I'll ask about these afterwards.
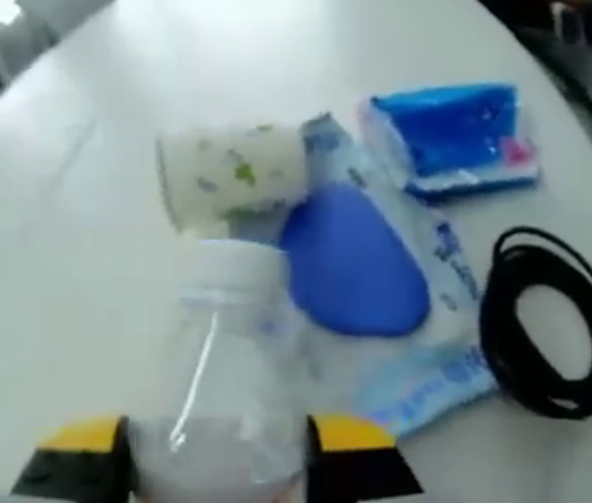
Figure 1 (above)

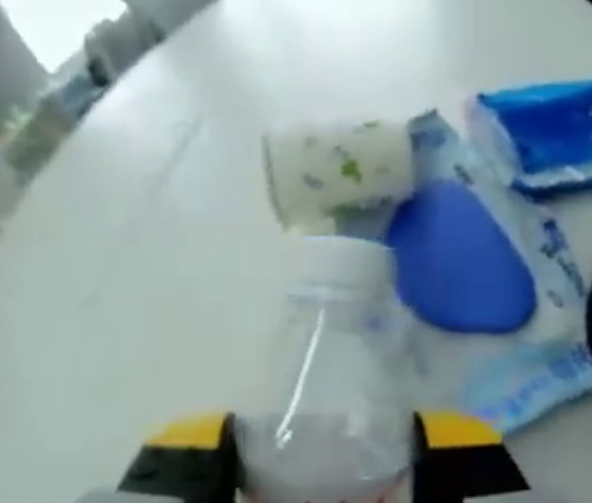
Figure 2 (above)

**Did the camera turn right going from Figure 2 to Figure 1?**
yes

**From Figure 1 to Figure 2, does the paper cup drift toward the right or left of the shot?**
right

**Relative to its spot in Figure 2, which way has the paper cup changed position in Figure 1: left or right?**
left

